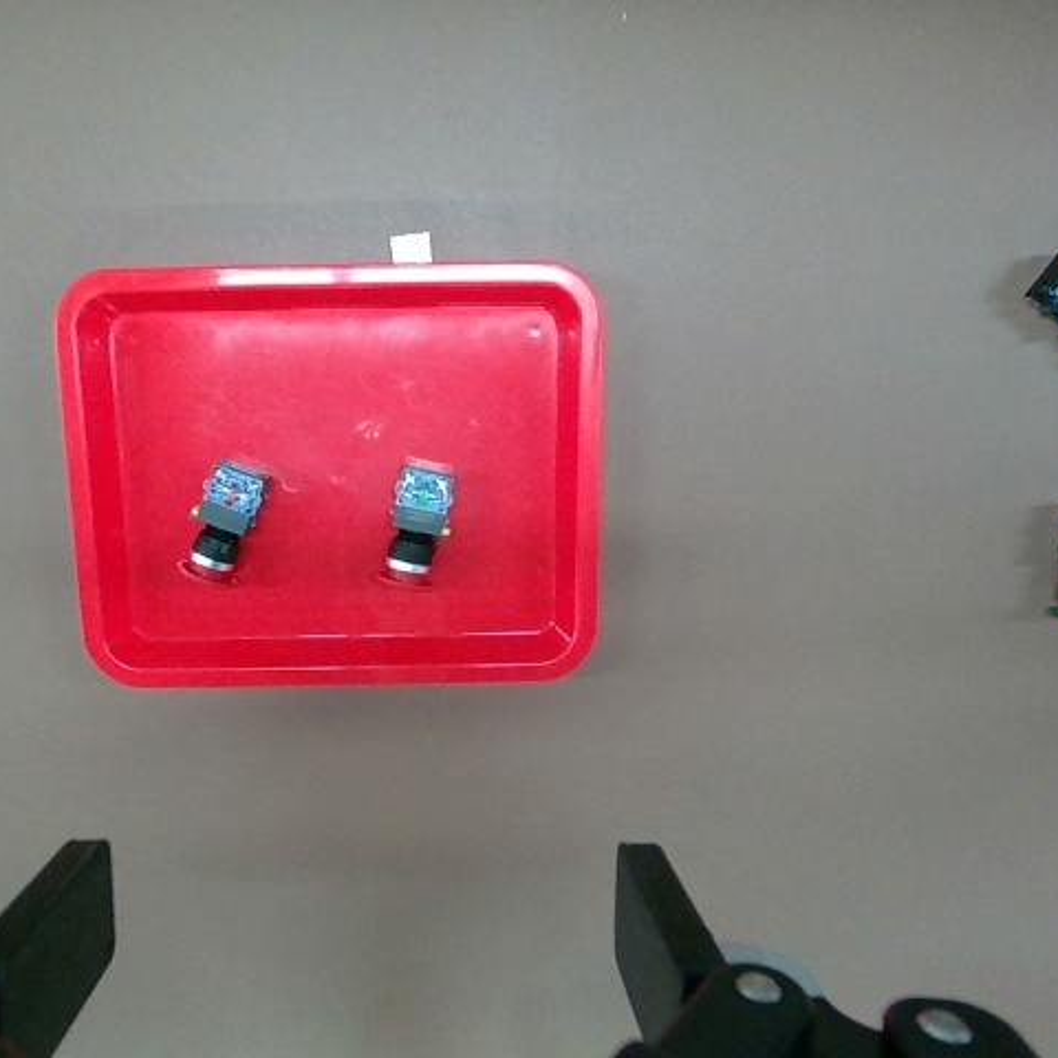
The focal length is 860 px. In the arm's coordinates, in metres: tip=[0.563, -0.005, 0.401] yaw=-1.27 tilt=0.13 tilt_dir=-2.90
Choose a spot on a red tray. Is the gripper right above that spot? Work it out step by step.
Red tray: pixel (318, 375)
Spot straight below the gripper: (408, 510)
Gap right in the image ≈ -0.056 m
Gap up in the image ≈ 0.081 m
Image right, in the arm's axes = (cos(yaw), sin(yaw)) = (cos(-1.27), sin(-1.27)) = (0.296, -0.955)
Image up, in the arm's axes = (-sin(yaw), cos(yaw)) = (0.955, 0.296)
Move = gap right × image right + gap up × image up = -0.056 × (0.296, -0.955) + 0.081 × (0.955, 0.296) = (0.061, 0.077) m
New position = tip + move = (0.563, -0.005) + (0.061, 0.077) = (0.624, 0.072) m
Distance to move = √(0.061² + 0.077²) = 0.098 m
Lined up (within 0.02 m)? 0.098 ≥ 0.02, so no
